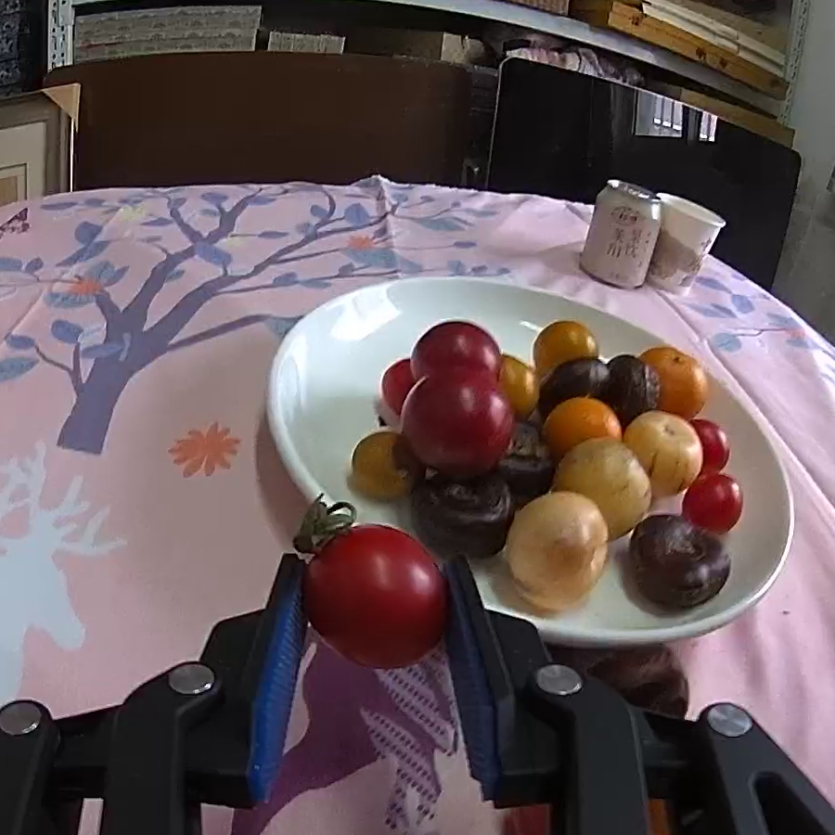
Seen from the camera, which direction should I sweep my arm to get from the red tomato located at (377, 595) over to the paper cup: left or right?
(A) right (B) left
A
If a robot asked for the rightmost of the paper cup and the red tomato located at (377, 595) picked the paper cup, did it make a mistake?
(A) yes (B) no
B
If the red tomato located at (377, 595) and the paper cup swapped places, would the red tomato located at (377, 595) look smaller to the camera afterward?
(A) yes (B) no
A
